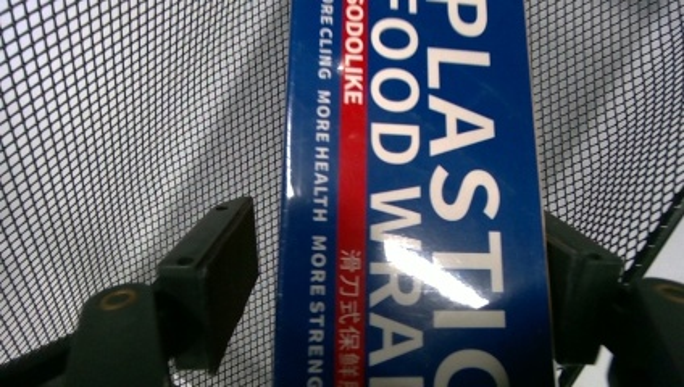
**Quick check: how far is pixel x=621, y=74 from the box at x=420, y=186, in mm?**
About 134 mm.

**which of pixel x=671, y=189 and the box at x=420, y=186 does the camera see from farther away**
Pixel x=671, y=189.

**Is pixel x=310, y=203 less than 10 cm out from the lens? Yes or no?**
Yes.

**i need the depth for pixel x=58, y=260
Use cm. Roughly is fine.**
About 19 cm.

